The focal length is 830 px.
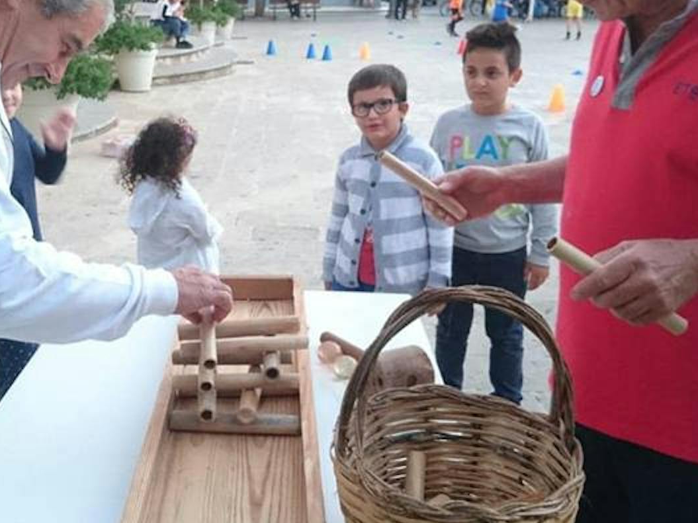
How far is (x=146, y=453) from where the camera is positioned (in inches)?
59.8

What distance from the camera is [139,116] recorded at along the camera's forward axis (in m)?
10.0

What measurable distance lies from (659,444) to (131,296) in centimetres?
102

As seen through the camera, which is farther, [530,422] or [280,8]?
[280,8]

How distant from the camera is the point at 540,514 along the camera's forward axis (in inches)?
45.0

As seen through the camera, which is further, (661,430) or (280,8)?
(280,8)

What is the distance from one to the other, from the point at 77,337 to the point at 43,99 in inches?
281

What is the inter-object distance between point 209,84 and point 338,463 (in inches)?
489

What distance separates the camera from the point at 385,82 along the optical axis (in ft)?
9.69

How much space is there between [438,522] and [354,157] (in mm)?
2110

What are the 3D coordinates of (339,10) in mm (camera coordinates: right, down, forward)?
(-427, -10935, 35632)

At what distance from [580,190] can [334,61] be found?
597 inches

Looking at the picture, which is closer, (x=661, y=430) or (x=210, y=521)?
(x=210, y=521)

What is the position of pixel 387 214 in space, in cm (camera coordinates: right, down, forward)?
(13, -17, 304)

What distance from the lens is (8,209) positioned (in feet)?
4.35

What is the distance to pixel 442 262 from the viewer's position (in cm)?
309

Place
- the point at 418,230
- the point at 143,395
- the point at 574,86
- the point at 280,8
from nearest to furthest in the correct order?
the point at 143,395 < the point at 418,230 < the point at 574,86 < the point at 280,8

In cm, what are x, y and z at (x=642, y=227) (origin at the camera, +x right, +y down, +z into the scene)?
(53, -7, 160)

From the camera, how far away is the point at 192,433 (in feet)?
5.54

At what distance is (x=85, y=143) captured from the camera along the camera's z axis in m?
8.35

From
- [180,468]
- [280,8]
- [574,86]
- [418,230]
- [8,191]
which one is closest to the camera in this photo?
[8,191]

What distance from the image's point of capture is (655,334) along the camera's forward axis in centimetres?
163

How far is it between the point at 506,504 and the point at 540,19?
30.6 m
